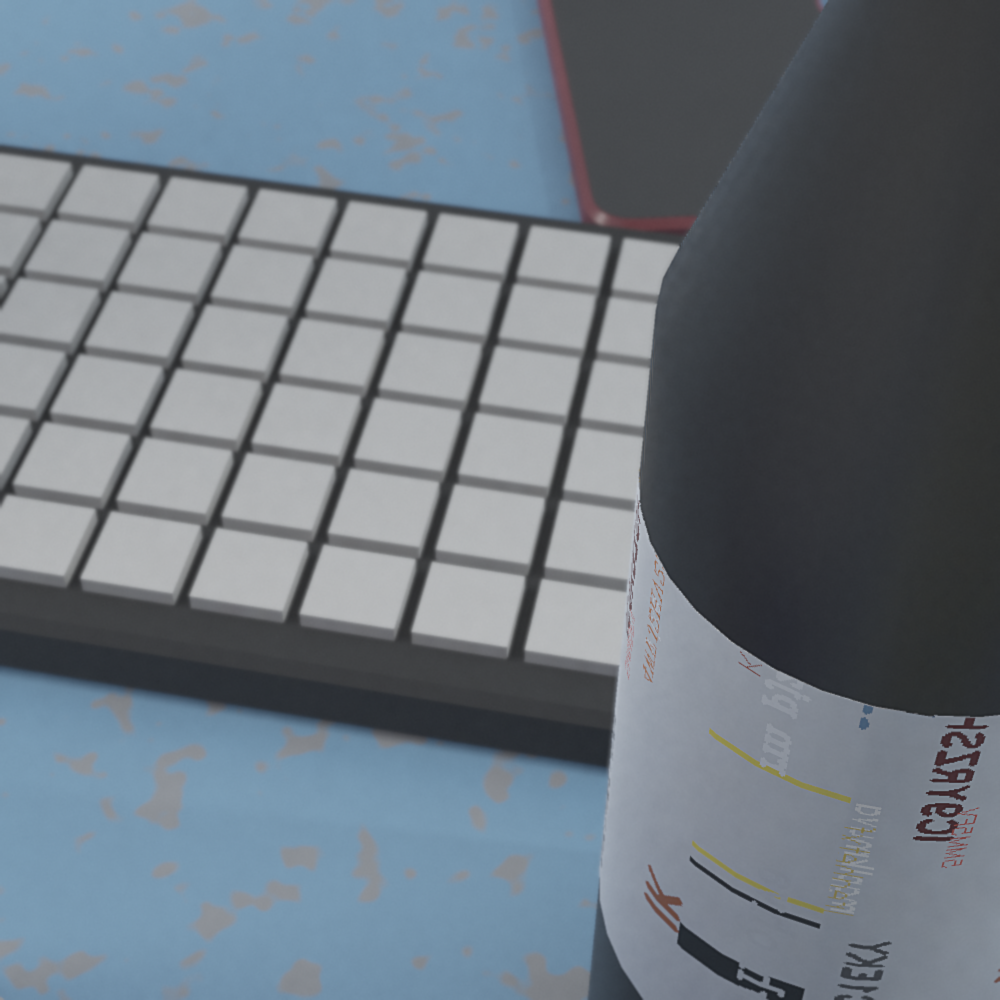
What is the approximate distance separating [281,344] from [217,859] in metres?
0.109

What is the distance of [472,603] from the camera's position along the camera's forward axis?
336 mm

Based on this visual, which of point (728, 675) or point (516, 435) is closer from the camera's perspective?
point (728, 675)

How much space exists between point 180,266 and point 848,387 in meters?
0.242

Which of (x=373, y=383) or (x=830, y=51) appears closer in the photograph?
(x=830, y=51)

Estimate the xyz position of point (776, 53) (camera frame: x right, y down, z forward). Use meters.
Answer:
(0.065, -0.104, 0.470)

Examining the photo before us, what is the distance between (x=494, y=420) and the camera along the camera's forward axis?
14.47 inches

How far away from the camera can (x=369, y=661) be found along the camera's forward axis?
13.01 inches

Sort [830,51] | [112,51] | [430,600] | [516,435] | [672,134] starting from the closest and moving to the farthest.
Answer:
1. [830,51]
2. [430,600]
3. [516,435]
4. [672,134]
5. [112,51]

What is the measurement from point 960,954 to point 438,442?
0.530 feet

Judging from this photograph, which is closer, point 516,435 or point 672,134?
point 516,435

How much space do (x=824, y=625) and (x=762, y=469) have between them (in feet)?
0.058

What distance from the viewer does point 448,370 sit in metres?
0.377

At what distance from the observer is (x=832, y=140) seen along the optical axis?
6.82 inches

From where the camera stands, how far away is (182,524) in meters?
0.347

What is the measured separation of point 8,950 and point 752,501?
169mm

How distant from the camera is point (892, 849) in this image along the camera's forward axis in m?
0.212

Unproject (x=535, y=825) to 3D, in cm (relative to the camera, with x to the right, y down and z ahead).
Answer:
(0.6, 5.3, 32.5)

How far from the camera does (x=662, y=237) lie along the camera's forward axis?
411 millimetres

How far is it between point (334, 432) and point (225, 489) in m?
0.022

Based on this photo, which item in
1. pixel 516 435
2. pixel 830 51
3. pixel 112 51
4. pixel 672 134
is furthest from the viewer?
pixel 112 51

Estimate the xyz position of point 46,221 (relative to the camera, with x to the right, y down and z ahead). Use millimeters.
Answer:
(-93, -57, 411)

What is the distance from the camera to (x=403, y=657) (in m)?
0.331
